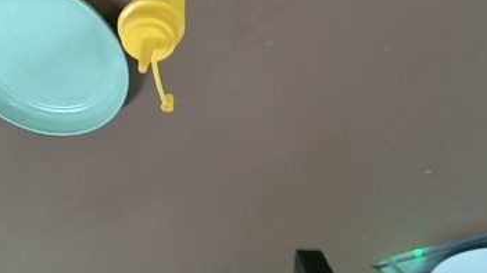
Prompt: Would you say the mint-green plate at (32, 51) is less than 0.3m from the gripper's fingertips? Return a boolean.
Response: False

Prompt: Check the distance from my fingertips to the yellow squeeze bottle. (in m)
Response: 0.211m

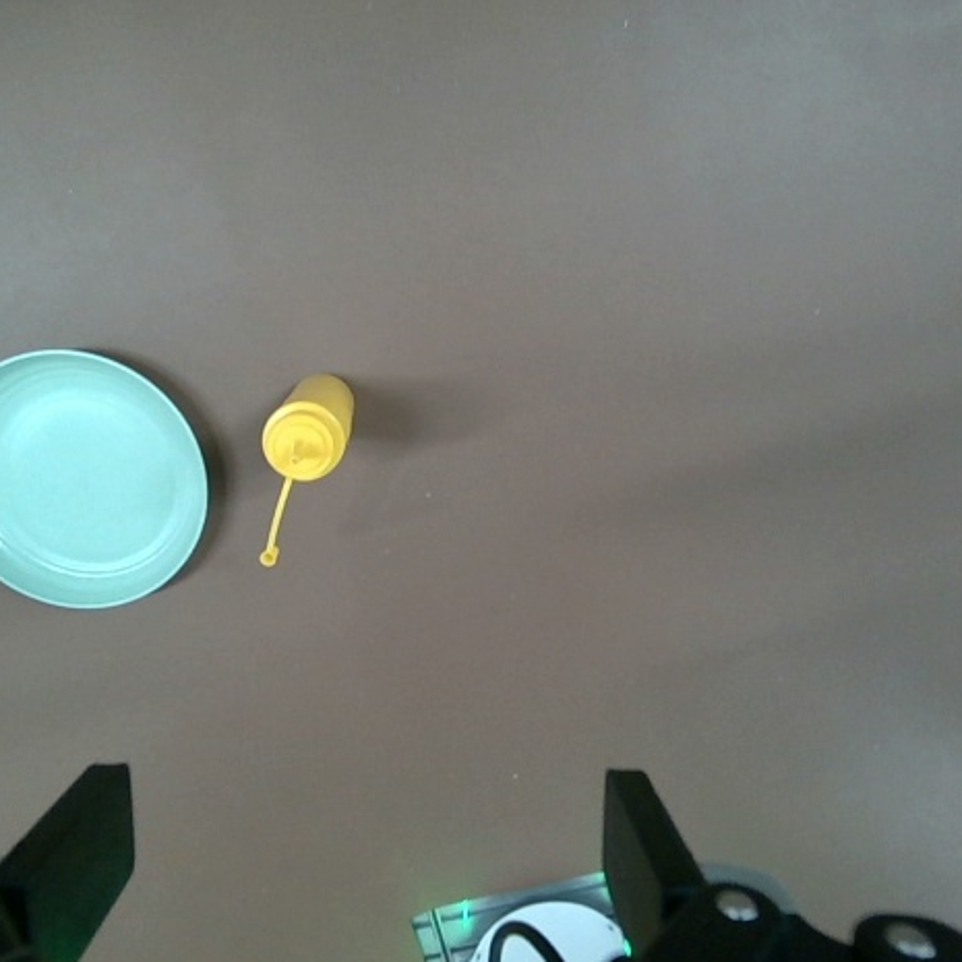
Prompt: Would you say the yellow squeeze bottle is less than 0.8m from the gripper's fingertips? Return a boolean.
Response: True

